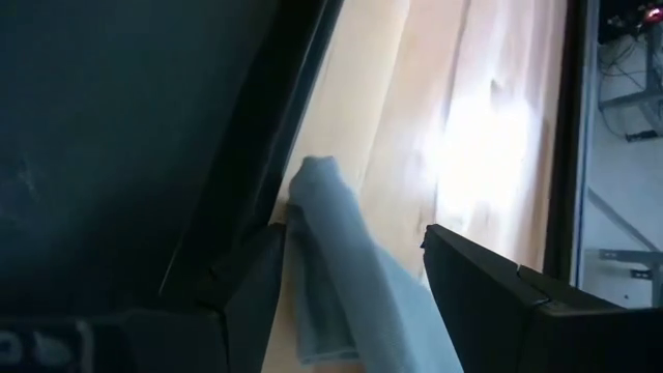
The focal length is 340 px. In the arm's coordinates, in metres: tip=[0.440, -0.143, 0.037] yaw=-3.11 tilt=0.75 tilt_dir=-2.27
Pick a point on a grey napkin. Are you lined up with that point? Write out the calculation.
Grey napkin: at (332, 260)
Going straight down, the gripper lands at: (338, 243)
Error right in the image ≈ -0.001 m
Error up in the image ≈ -0.006 m
Image right, in the arm's axes = (cos(yaw), sin(yaw)) = (cos(-3.11), sin(-3.11)) = (-1.000, -0.032)
Image up, in the arm's axes = (-sin(yaw), cos(yaw)) = (0.032, -1.000)
Move = error right × image right + error up × image up = -0.001 × (-1.000, -0.032) + (-0.006) × (0.032, -1.000) = (0.001, 0.006) m
Goal = tip + move = (0.440, -0.143) + (0.001, 0.006) = (0.441, -0.137) m
Distance to move = √(0.001² + 0.006²) = 0.006 m
Lined up (within 0.02 m)? 0.006 < 0.02, so yes
